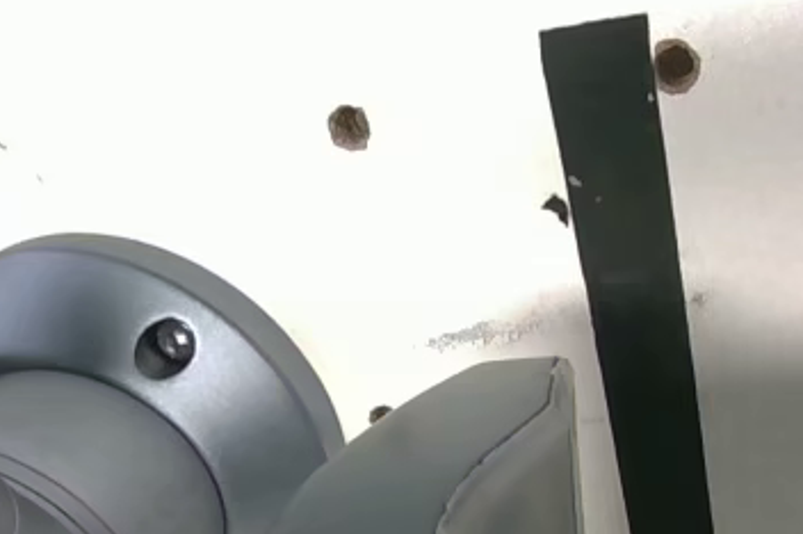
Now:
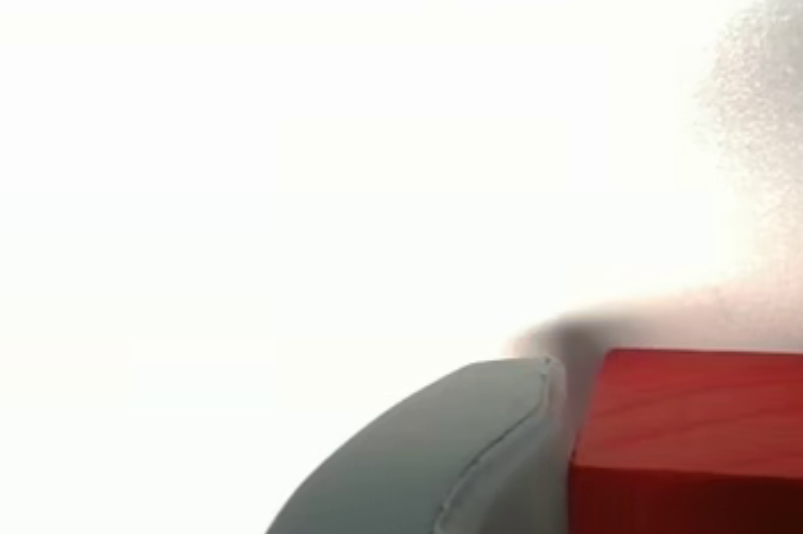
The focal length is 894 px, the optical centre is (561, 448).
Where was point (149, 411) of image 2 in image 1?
out of view
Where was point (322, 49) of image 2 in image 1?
out of view
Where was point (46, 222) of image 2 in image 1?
out of view
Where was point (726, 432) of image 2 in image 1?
out of view
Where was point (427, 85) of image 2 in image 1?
out of view
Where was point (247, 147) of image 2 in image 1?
out of view
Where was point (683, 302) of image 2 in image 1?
out of view
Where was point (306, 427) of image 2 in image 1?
out of view
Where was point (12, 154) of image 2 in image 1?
out of view
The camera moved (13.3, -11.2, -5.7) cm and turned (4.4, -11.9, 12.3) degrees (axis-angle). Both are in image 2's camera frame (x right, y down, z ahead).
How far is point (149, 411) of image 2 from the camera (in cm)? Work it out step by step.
In image 1: out of view, so can't triangulate
Depth by eye ≈ 18.4 cm
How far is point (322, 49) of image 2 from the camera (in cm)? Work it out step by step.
In image 1: out of view, so can't triangulate
Depth by eye ≈ 14.0 cm
